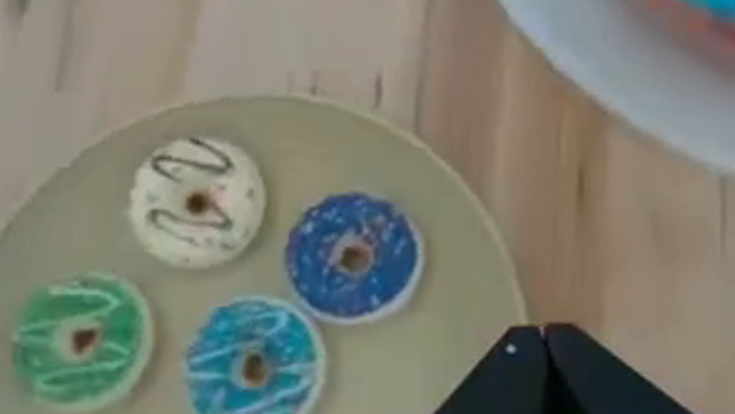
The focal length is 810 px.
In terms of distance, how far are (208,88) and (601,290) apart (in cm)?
17.9

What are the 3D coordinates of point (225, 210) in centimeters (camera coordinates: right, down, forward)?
(-5.0, 0.1, 30.0)

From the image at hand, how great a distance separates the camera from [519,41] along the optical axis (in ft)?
1.089

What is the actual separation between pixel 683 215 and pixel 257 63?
183 millimetres

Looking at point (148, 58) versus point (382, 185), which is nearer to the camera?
point (382, 185)

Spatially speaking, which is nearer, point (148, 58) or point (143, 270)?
point (143, 270)

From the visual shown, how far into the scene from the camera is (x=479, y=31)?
1.102 ft

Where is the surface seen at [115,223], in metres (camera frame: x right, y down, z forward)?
(-0.091, 0.006, 0.312)

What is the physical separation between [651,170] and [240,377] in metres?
0.170

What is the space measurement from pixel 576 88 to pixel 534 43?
2.7 centimetres

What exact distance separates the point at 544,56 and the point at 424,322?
122mm

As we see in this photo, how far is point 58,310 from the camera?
0.973 ft

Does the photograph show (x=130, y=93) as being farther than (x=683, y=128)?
Yes

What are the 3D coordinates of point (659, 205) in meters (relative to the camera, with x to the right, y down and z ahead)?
(0.112, -0.001, 0.297)

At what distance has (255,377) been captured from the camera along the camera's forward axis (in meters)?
0.277

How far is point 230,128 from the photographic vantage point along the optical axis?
1.033 ft

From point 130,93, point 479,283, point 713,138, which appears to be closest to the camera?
point 479,283

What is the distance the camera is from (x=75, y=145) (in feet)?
1.125

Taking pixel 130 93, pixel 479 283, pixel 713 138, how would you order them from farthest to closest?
pixel 130 93 → pixel 713 138 → pixel 479 283

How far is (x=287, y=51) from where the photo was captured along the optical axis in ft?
1.133

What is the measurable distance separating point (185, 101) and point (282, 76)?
41 millimetres

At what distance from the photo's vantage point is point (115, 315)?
0.293 metres

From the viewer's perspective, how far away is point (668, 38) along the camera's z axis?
1.044 feet
